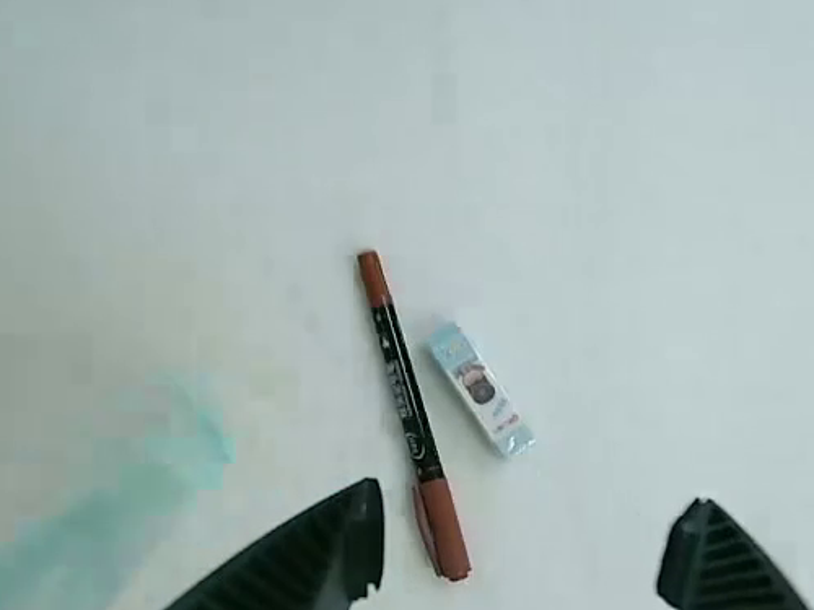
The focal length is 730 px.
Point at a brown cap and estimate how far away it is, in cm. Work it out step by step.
Position in the image: (442, 526)
Opposite edges: (427, 483), (454, 580)
Size in the image = sqrt((454 - 427)**2 + (580 - 483)**2) = 101 px
Actual size ~ 3.8 cm
Depth = focal length * actual size / size in the image = 730 * 3.8 / 101 = 27.5 cm
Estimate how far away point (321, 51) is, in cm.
30.2
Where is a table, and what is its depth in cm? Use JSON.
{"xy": [665, 156], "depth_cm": 30.6}
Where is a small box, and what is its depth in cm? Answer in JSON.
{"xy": [481, 387], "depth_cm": 29.1}
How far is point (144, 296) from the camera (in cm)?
29.0
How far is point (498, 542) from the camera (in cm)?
28.9
